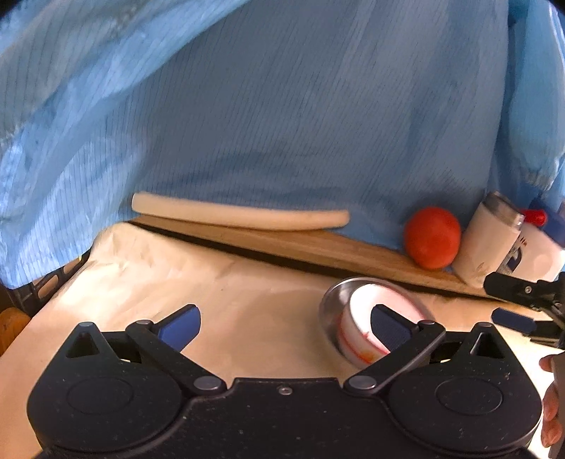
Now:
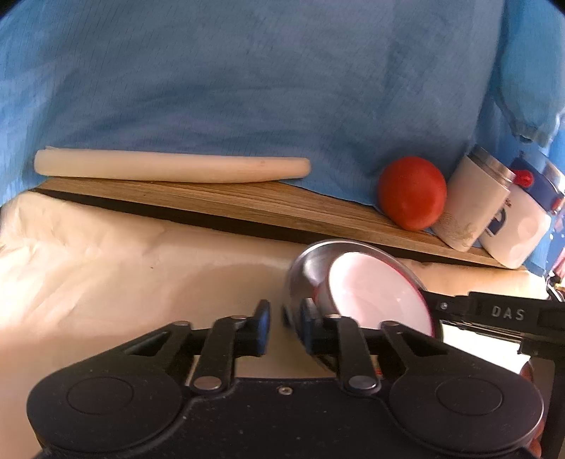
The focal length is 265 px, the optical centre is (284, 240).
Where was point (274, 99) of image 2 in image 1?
[319, 163]
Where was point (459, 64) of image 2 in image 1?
[469, 121]
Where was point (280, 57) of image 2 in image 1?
[322, 129]
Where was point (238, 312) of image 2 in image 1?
[287, 329]
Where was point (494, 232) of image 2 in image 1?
[512, 269]
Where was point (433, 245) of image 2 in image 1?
[450, 282]
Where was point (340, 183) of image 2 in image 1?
[373, 230]
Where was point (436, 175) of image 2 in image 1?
[452, 221]
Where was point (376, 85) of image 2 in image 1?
[400, 147]
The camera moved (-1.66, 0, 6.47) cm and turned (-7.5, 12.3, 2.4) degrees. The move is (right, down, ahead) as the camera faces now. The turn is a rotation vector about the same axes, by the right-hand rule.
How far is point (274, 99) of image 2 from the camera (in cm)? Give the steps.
Same point in image 1: (319, 163)
Lens distortion: too large to triangulate
Depth by eye ≈ 20.4 cm
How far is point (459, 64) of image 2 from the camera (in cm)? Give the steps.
Same point in image 1: (469, 121)
Lens distortion: too large to triangulate
Depth by eye ≈ 15.8 cm
